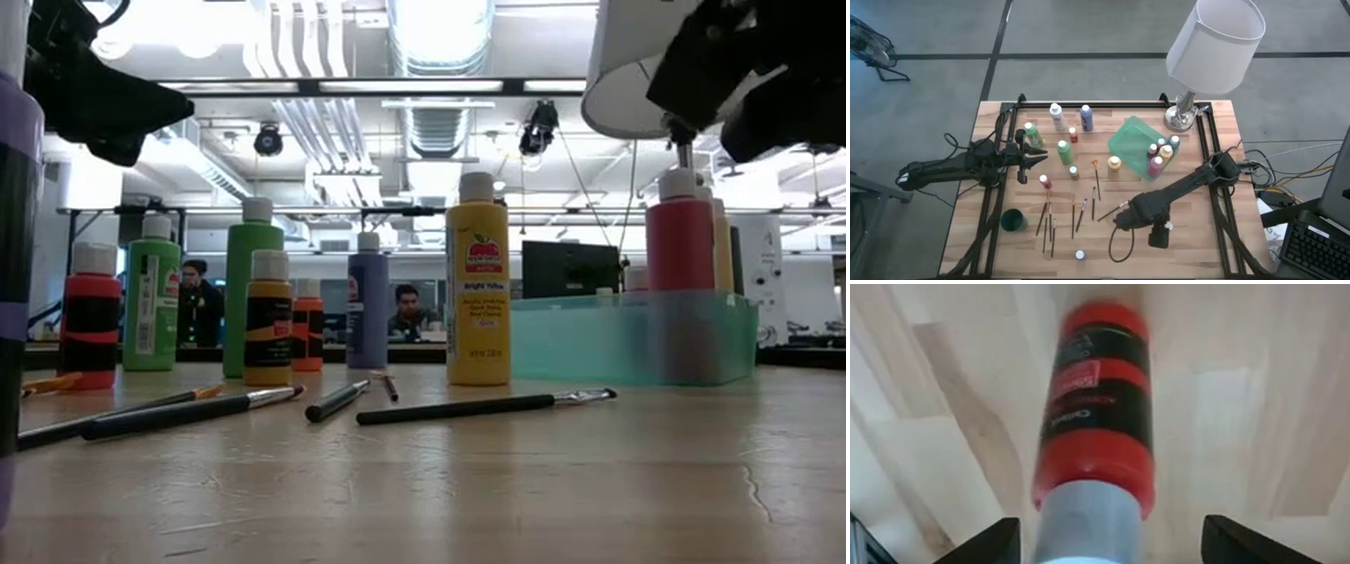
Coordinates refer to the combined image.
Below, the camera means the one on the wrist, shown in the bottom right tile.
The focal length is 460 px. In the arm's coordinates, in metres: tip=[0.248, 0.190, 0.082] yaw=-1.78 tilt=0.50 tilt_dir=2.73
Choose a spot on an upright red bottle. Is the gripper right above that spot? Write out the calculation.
Upright red bottle: pixel (1095, 451)
Going straight down, the gripper lands at: (1123, 524)
Gap right in the image ≈ -0.009 m
Gap up in the image ≈ 0.005 m
Image right, in the arm's axes = (cos(yaw), sin(yaw)) = (cos(-1.78), sin(-1.78)) = (-0.208, -0.978)
Image up, in the arm's axes = (-sin(yaw), cos(yaw)) = (0.978, -0.208)
Move = gap right × image right + gap up × image up = -0.009 × (-0.208, -0.978) + 0.005 × (0.978, -0.208) = (0.007, 0.008) m
New position = tip + move = (0.248, 0.190) + (0.007, 0.008) = (0.255, 0.198) m
Distance to move = √(0.007² + 0.008²) = 0.011 m
Lined up (within 0.02 m)? 0.011 < 0.02, so yes
